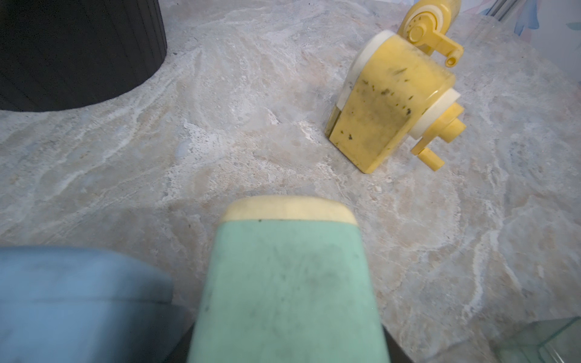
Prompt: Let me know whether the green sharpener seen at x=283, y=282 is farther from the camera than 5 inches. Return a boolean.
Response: false

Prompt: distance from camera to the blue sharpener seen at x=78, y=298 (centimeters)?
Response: 5.4 centimeters

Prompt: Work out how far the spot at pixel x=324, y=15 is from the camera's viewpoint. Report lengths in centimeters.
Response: 34.8 centimeters

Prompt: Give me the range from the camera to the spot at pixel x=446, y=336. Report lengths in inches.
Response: 5.3 inches

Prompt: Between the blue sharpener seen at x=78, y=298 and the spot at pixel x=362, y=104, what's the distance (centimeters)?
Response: 17.6 centimeters

